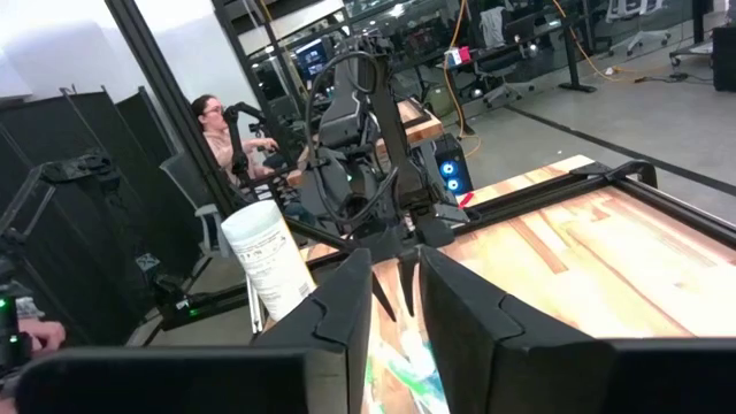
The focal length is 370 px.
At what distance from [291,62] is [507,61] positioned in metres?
2.429

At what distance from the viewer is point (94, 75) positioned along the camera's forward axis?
10.811ft

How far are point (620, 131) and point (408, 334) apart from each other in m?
2.889

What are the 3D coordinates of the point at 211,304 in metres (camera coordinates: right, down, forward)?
(-0.354, 0.227, 0.850)

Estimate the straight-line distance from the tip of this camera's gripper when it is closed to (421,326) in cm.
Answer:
49.3

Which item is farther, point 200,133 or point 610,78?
point 610,78

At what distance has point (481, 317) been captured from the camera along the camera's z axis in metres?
0.069

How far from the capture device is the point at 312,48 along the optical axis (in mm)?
3413

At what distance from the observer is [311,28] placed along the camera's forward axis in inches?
174.64

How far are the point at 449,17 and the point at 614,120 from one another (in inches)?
77.96

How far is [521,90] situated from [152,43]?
458.5 cm

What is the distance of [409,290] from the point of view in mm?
579

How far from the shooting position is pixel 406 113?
6.474 ft

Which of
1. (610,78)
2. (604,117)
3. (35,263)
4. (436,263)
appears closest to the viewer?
(436,263)

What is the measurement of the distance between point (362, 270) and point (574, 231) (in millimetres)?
646

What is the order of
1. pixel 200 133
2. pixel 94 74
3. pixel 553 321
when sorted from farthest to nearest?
pixel 94 74
pixel 200 133
pixel 553 321

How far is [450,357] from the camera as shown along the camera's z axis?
3.43 inches

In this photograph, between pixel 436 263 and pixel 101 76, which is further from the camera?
pixel 101 76

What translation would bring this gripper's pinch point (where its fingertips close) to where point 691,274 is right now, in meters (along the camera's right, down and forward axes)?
(0.405, 0.070, 0.361)

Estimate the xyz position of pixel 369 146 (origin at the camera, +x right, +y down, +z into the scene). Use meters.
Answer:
(0.005, -0.075, 0.480)

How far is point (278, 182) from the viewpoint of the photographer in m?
1.899

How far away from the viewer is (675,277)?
0.474 meters

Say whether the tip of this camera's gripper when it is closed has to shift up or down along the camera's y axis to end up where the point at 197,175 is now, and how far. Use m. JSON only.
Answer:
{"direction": "up", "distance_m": 0.075}

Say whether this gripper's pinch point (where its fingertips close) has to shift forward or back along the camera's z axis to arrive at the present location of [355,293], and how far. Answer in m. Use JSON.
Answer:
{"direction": "back", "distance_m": 0.032}

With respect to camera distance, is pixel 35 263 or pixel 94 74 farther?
pixel 94 74

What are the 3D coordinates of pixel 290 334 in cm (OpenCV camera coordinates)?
(-1.2, 2.1, 6.1)

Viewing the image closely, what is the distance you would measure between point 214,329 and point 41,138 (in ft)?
8.321
